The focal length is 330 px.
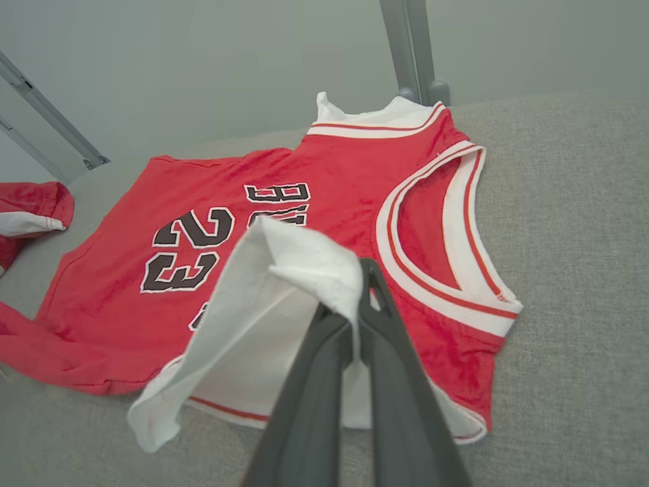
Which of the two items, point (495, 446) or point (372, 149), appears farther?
point (372, 149)

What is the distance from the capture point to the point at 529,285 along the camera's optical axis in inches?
7.43

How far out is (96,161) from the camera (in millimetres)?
1078

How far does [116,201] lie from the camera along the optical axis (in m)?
0.458

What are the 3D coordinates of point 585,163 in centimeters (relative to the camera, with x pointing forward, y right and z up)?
(23.0, 19.0, 5.8)

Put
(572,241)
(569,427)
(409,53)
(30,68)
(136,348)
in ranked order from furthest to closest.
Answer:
(30,68) > (409,53) > (136,348) > (572,241) > (569,427)

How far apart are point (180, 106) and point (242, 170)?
1.872ft

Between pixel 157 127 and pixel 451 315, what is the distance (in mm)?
942

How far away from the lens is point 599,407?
14.3 centimetres

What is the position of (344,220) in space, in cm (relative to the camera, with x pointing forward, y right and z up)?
(26.6, 1.6, 1.8)

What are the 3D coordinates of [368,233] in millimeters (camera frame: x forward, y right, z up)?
(248, 33, 8)

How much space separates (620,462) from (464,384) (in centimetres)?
6.9

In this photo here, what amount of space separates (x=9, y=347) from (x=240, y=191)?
0.750 feet

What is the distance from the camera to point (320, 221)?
274 millimetres

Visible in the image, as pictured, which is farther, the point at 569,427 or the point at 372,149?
the point at 372,149

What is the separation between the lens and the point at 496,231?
21.9 centimetres

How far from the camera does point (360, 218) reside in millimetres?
262

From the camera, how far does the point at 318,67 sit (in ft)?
2.138

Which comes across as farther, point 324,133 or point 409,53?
point 409,53

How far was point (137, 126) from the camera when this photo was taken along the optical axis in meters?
0.920

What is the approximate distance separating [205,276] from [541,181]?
273 mm

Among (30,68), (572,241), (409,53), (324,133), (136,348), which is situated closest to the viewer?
(572,241)

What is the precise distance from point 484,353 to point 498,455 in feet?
0.155
